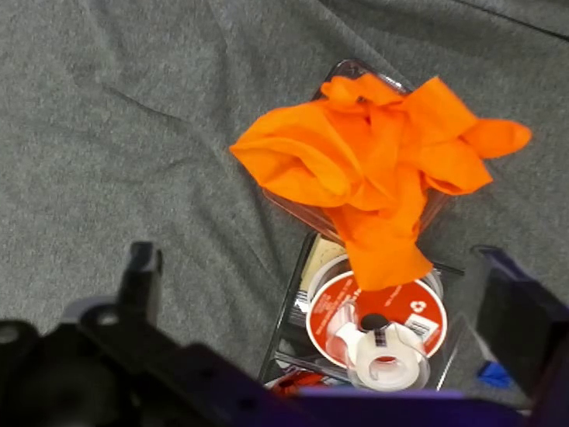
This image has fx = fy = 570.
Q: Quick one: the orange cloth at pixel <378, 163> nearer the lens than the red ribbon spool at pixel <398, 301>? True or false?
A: True.
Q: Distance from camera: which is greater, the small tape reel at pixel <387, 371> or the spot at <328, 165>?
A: The small tape reel at pixel <387, 371>.
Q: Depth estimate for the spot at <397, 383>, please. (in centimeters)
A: ~44.8 centimeters.
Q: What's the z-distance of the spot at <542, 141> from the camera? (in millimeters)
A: ~461 millimeters.
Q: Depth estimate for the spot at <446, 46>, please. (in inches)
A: ~17.5 inches.
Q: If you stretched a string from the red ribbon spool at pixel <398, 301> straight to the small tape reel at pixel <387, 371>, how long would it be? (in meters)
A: ~0.056 meters.
